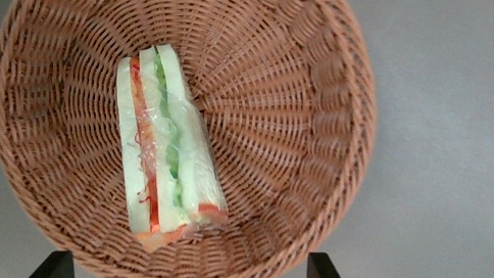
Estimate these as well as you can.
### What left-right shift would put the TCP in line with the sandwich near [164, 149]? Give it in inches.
left 1.0 inches

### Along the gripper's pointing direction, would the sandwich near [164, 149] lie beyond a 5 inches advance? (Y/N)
N

